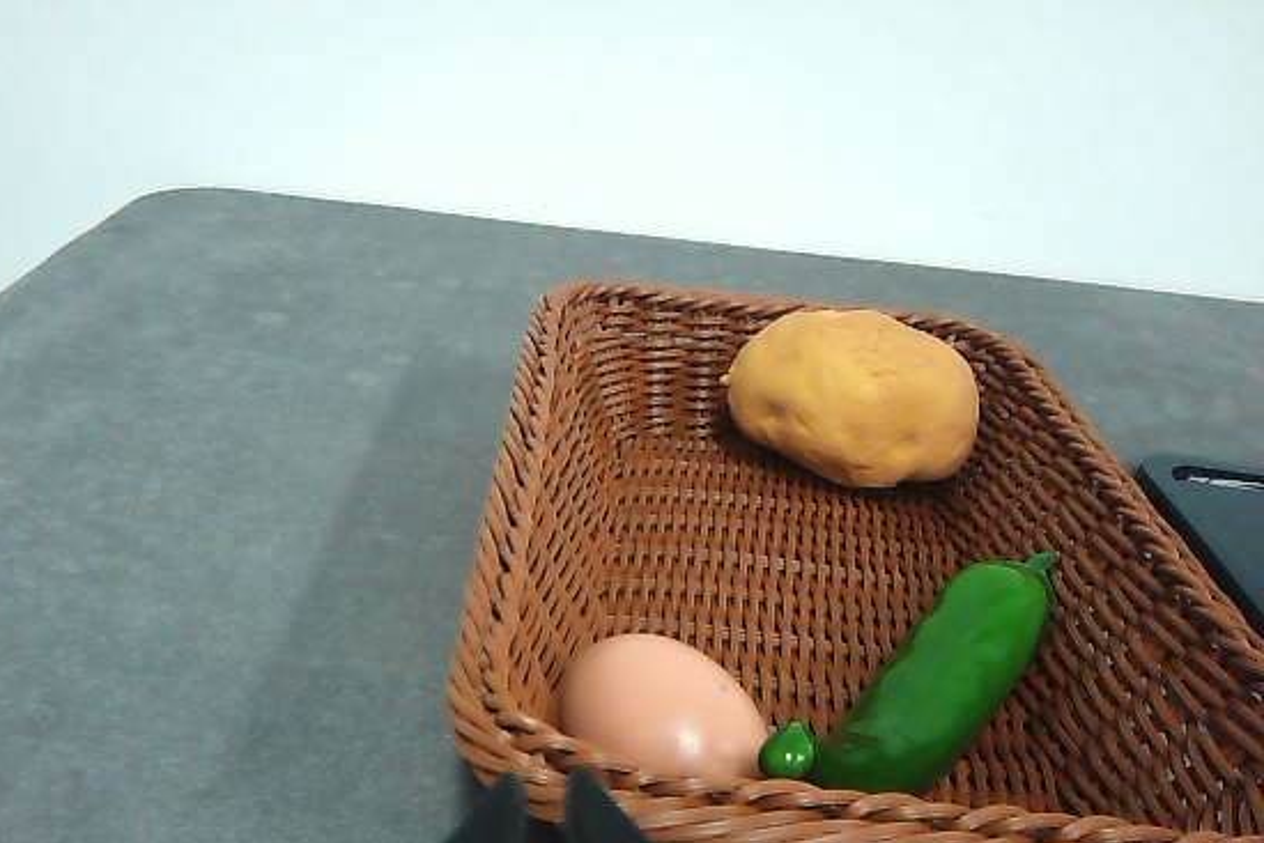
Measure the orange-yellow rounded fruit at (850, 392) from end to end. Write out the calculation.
Actual span ≈ 8.9 cm
Endpoints: (750, 342), (968, 451)
Apparent span = √((968 - 750)² + (451 - 342)²) = 244 px
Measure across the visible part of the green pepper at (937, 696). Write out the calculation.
Actual span ≈ 3.0 cm
Endpoints: (897, 650), (973, 737)
Apparent span = √((973 - 897)² + (737 - 650)²) = 116 px
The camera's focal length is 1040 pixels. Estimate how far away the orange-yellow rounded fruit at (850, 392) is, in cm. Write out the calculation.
Distance from the camera = focal length × actual span / apparent span = 1040 × 8.9 / 244 = 37.9 cm
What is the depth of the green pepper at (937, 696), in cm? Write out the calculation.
Distance from the camera = focal length × actual span / apparent span = 1040 × 3.0 / 116 = 26.9 cm
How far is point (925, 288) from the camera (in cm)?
67.1
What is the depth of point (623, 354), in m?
0.430
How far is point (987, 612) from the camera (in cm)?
29.4
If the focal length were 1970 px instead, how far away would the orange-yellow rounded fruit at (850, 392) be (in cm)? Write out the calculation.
Distance from the camera = focal length × actual span / apparent span = 1970 × 8.9 / 244 = 71.9 cm
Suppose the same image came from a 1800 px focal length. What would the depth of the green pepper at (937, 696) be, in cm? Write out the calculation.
Distance from the camera = focal length × actual span / apparent span = 1800 × 3.0 / 116 = 46.6 cm
